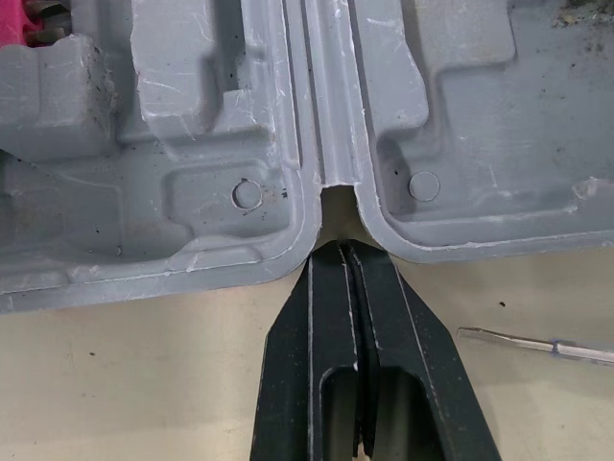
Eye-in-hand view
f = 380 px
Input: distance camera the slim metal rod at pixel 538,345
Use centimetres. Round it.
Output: 10 centimetres
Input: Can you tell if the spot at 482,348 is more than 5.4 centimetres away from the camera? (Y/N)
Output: Y
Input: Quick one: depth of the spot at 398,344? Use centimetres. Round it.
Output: 6 centimetres
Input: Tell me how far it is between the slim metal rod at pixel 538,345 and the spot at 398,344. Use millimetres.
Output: 60 millimetres
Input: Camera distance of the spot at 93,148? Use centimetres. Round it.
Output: 10 centimetres
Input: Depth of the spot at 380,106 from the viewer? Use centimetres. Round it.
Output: 9 centimetres
